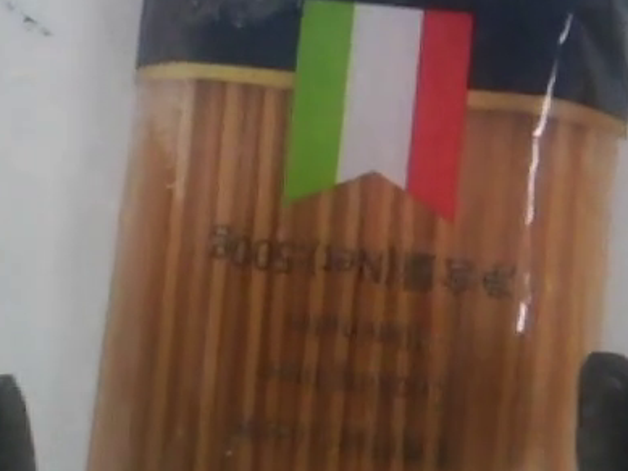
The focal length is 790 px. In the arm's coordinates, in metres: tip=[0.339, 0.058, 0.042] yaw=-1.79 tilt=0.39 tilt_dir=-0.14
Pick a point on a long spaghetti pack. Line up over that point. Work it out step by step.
Long spaghetti pack: pixel (370, 347)
Going straight down, the gripper lands at: (297, 424)
Error right in the picture: about 0.011 m
Error up in the picture: about 0.013 m
Picture right, in the arm's axes = (cos(yaw), sin(yaw)) = (cos(-1.79), sin(-1.79)) = (-0.217, -0.976)
Picture up, in the arm's axes = (-sin(yaw), cos(yaw)) = (0.976, -0.217)
Move = error right * picture right + error up * picture up = 0.011 * (-0.217, -0.976) + 0.013 * (0.976, -0.217) = (0.010, -0.014) m
Target = tip + move = (0.339, 0.058) + (0.010, -0.014) = (0.349, 0.044) m
Length of the move = sqrt(0.010^2 + (-0.014)^2) = 0.017 m
Lined up before moving (within 0.02 m)? 0.017 < 0.02, so yes
